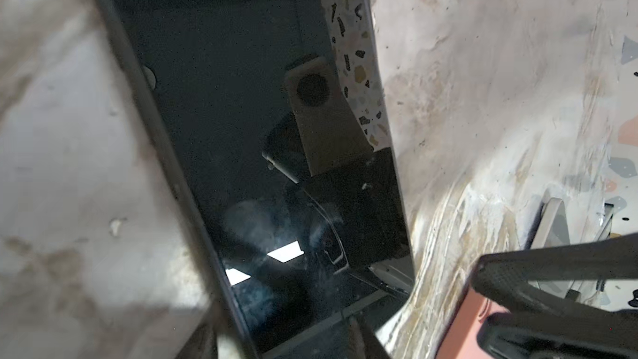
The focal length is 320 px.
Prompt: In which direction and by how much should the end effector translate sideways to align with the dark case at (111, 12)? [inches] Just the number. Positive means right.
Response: -1.5

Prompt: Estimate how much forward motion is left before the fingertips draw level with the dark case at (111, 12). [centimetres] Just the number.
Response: 1.7

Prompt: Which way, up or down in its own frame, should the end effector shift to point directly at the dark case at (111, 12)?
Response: up

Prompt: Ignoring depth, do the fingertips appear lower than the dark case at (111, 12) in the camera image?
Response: yes

